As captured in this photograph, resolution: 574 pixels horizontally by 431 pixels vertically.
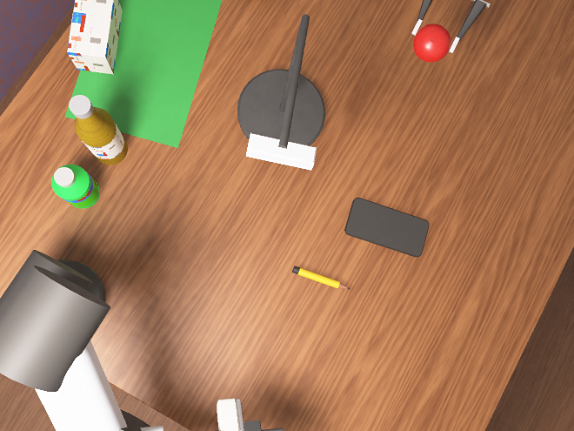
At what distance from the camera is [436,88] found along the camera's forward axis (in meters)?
1.153

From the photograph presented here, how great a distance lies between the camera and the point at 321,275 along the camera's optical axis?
1.056 metres

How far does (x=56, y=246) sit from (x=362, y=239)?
0.551m

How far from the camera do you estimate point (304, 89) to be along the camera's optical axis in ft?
3.617

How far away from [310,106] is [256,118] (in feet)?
0.349

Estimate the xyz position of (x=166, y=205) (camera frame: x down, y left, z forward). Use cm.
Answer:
(-1.7, 21.9, 105.6)

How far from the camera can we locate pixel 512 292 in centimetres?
110.2

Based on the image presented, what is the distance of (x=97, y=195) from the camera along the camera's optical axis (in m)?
1.033

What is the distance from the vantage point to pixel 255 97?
1.089 m

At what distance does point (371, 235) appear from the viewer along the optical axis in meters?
1.081

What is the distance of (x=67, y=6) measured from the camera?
1.709 m

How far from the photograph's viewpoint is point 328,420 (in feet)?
3.366

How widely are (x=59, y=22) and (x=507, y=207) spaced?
1.369 m

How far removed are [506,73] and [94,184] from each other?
0.840 m

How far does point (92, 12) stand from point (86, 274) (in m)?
0.455

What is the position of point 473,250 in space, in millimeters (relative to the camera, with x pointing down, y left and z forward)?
(68, -364, 1107)

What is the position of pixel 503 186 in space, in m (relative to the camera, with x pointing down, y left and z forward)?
(-0.058, -0.433, 1.135)
